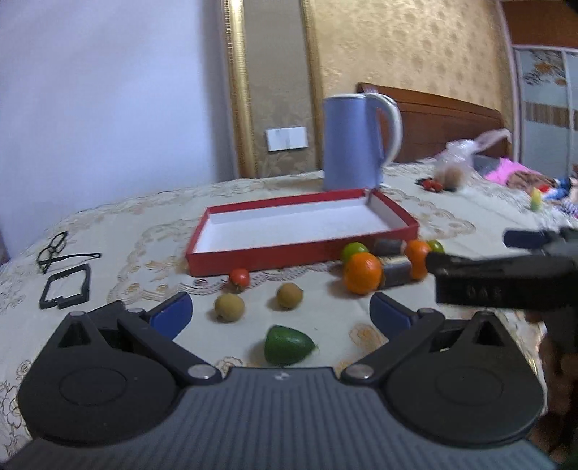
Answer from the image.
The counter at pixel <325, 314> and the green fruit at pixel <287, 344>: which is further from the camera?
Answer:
The counter.
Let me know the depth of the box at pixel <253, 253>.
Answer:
About 32.3 cm.
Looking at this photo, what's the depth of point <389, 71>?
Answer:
About 121.9 cm.
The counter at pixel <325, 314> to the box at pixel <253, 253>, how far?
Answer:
About 11.9 cm.
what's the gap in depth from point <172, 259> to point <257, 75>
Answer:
About 57.4 cm.
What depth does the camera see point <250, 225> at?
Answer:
About 47.3 cm.
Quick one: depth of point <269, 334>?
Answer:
About 19.1 cm.
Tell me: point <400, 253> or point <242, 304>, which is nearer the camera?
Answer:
Point <242, 304>.
